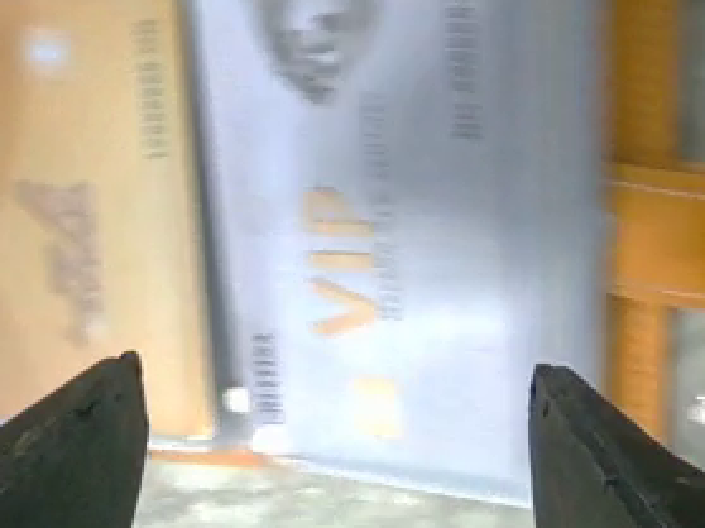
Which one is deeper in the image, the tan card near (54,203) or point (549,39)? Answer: The tan card near (54,203).
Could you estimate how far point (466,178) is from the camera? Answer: 18.1 cm.
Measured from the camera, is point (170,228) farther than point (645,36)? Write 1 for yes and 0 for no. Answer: 1
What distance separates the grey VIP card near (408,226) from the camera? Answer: 18.5 cm.
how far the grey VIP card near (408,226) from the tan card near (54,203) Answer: 7.0 cm.
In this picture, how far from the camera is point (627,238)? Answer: 17.9 cm.
